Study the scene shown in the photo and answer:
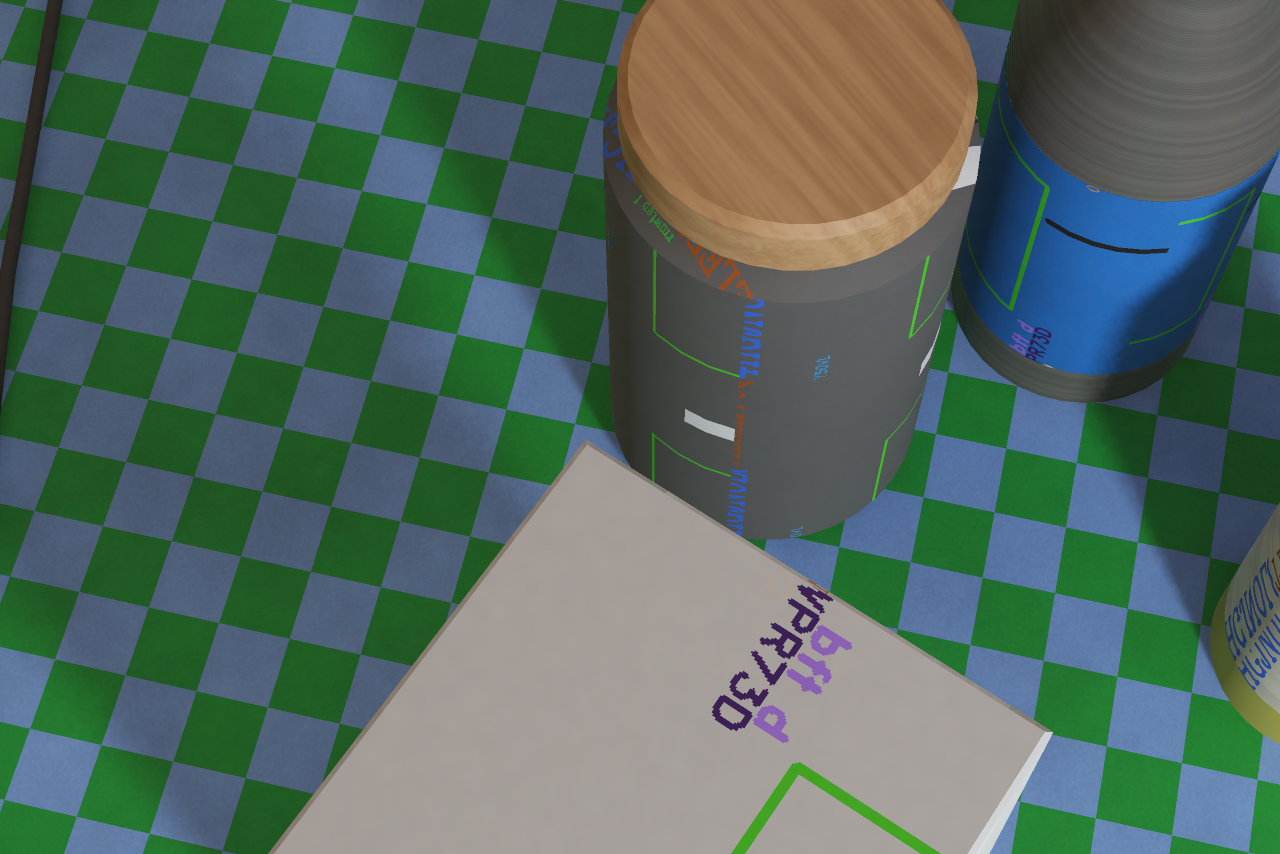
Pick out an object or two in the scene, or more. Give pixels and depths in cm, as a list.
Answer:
- jar (782, 246): 40.4 cm

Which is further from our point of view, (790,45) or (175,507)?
(175,507)

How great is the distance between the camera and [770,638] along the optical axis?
28.0cm

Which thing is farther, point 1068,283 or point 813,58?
point 1068,283

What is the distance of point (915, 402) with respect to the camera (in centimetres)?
49.5

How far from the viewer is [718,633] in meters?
0.280

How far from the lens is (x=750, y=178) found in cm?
40.4

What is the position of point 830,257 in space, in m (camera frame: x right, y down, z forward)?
(0.034, -0.030, 0.408)

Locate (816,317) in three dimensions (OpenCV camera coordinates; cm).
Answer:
(3.2, -2.0, 42.2)

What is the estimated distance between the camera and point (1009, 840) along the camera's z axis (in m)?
0.495

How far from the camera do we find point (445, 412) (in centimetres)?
53.8

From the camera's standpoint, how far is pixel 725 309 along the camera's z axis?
424mm

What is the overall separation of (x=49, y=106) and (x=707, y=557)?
34.3cm

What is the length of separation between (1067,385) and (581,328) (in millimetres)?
115

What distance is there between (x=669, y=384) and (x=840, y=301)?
0.190 feet

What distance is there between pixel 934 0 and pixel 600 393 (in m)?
0.153

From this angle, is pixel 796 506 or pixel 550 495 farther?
pixel 796 506

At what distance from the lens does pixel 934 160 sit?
0.406 meters
